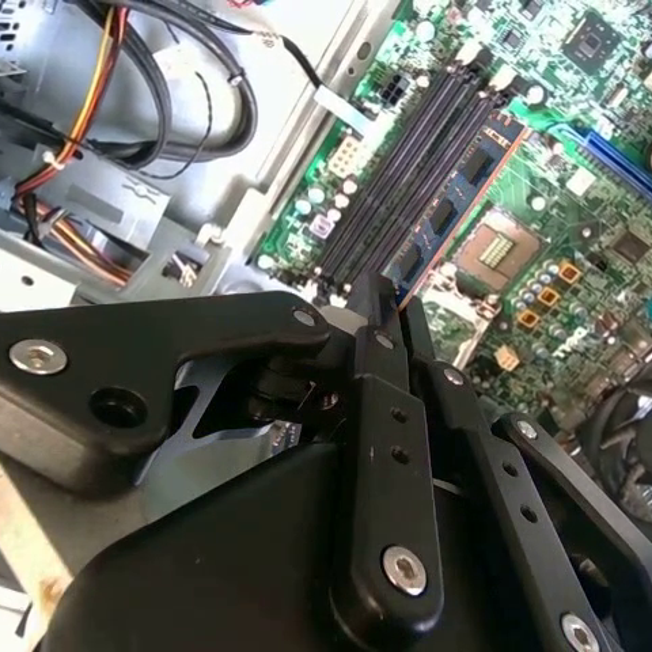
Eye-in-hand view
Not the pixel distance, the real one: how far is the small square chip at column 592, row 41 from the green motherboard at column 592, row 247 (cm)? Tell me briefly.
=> Somewhere around 11 cm.
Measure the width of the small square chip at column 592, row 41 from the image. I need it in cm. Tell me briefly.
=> Looks like 2 cm.
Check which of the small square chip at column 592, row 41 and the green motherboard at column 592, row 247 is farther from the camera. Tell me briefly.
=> Farther: the green motherboard
